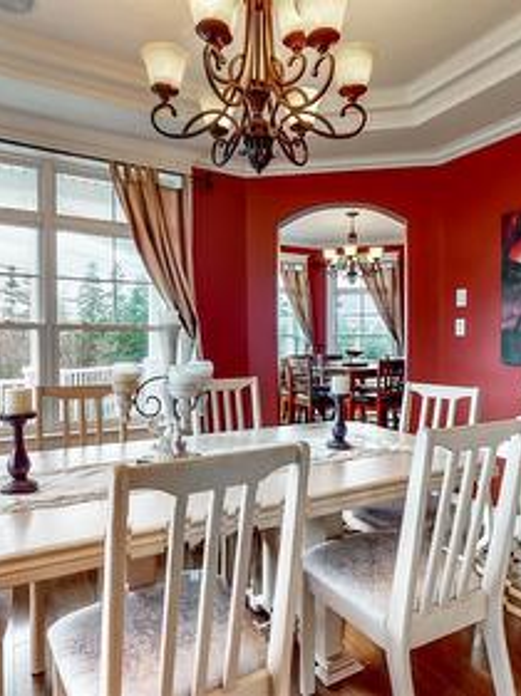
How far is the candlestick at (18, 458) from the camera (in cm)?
159.8
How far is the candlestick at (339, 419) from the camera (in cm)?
218.4
